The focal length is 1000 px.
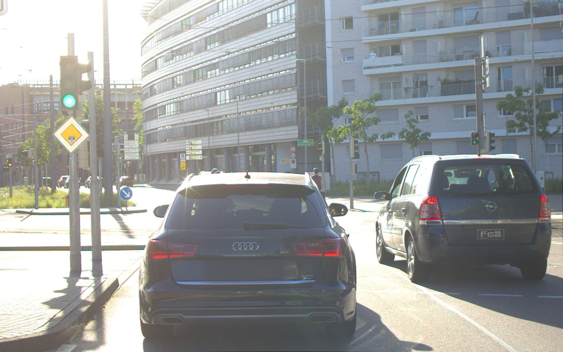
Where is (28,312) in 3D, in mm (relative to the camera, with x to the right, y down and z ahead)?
(-2436, 1350, 9758)

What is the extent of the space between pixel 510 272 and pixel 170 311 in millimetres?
7438

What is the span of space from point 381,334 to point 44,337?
9.58 feet

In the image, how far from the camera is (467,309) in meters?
10.4

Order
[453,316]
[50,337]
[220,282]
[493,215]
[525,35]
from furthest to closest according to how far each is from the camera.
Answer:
[525,35] → [493,215] → [453,316] → [50,337] → [220,282]

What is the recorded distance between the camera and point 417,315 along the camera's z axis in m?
10.1

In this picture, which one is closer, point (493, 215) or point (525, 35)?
point (493, 215)

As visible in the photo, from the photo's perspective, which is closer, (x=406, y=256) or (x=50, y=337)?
(x=50, y=337)

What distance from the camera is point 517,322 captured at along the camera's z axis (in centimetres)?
961

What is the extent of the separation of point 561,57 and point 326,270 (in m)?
74.0

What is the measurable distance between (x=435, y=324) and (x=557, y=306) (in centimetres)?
208

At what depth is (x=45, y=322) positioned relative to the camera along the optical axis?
9.06 m

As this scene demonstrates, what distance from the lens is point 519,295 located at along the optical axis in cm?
1156

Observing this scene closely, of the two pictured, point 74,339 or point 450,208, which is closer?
point 74,339

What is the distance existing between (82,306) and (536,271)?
572 centimetres

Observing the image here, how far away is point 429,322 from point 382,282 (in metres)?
3.27

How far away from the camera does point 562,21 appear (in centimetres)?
7747

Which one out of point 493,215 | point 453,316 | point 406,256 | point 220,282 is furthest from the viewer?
point 406,256

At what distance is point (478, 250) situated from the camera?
11.8 metres

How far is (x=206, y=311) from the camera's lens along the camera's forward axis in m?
7.52

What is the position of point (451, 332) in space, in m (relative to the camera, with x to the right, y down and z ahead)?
(1.55, 1.44, 9.08)

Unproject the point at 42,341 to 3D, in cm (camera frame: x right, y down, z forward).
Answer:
(-193, 137, 820)

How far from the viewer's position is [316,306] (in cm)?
735
